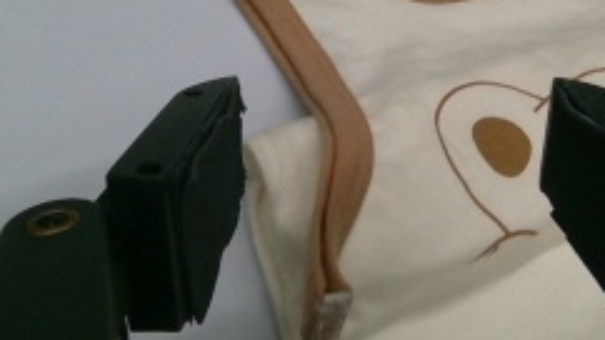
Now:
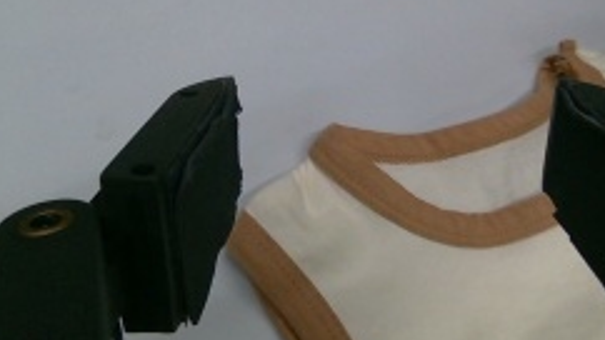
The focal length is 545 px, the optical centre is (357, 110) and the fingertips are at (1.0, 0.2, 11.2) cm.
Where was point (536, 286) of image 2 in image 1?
[458, 31]
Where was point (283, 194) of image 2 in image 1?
out of view
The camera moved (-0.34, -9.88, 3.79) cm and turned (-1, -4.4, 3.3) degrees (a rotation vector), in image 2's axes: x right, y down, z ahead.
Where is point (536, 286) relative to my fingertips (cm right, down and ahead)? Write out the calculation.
In image 1: (458, 31)
Lens distortion: small
Corrected for the turn = (458, 31) rotated by (1, 4.4, -3.3) degrees = (497, 13)
Shift in y = 13 − 286 = -273 px
Pixels from centre = 13 − 110 = -97 px
Depth = (focal length × move down − pixels from centre × move ahead) / shift = (545 × (-9.88) − (-97) × 3.79) / (-273) = (-5384.6 − (-367.63)) / (-273) = -5016.97 / (-273) = 18.4 cm
Right of the camera = (x − centre x) × depth / focal length = (536 − 357) × 18.4 / 545 = 6.0 cm
Down from the camera = (y − centre y) × depth / focal length = (286 − 110) × 18.4 / 545 = 5.9 cm
Offset = (right, down, depth) − fingertips = (6.0, 5.9, 18.4) − (1.0, 0.2, 11.2) = (5.0, 5.7, 7.2) cm
Between the fingers? no
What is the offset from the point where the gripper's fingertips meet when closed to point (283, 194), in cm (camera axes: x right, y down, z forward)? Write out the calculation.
In image 1: out of view, so can't triangulate
Depth ≈ 17.9 cm
Right of the camera = (x − centre x) × depth / focal length = (283 − 357) × 17.9 / 545 = -2.4 cm
Down from the camera = (y − centre y) × depth / focal length = (194 − 110) × 17.9 / 545 = 2.8 cm
Offset = (right, down, depth) − fingertips = (-2.4, 2.8, 17.9) − (1.0, 0.2, 11.2) = (-3.4, 2.6, 6.7) cm
Between the fingers? no
